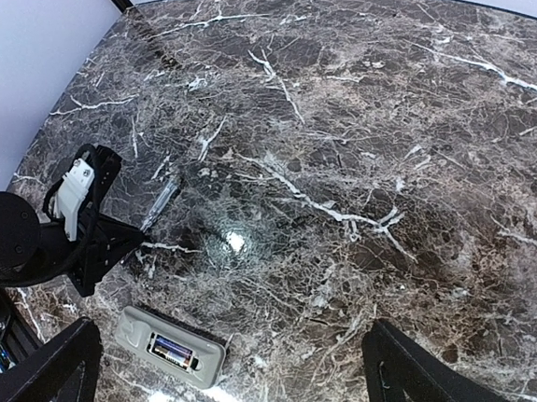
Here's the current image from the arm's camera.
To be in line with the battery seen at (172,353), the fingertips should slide 0.06 m to the left.
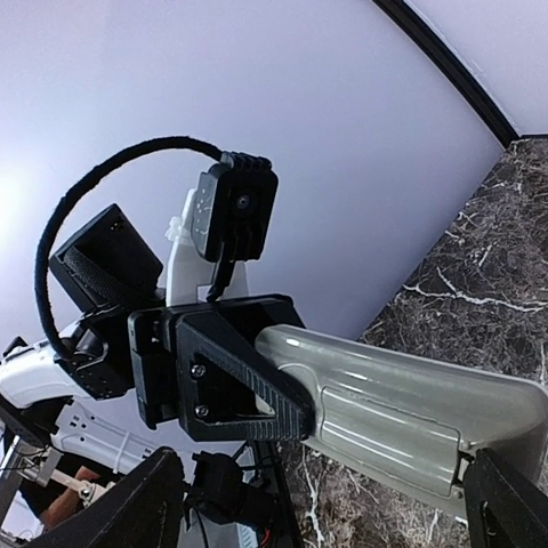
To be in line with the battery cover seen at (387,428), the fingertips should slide 0.02 m to the right.
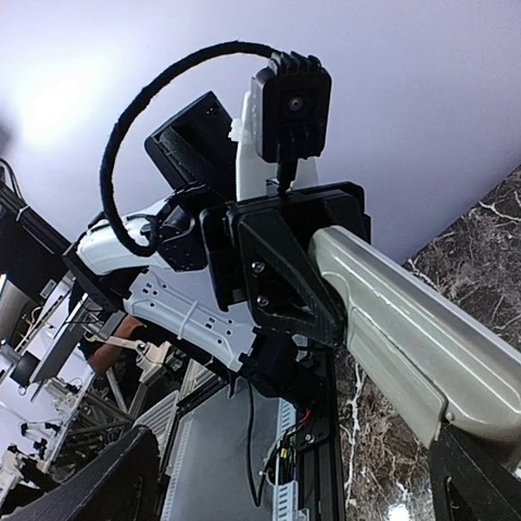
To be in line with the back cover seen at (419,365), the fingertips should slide 0.04 m to the right.
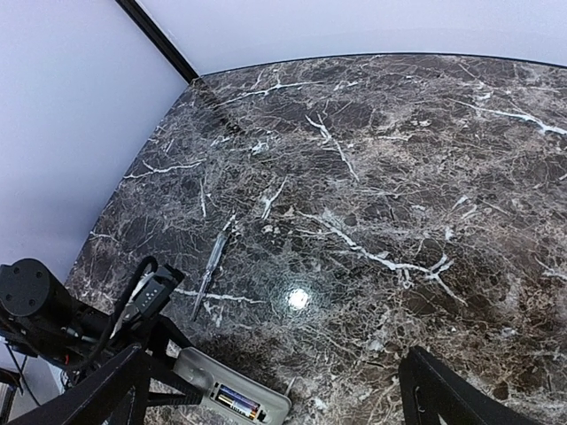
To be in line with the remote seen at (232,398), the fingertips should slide 0.05 m to the left.
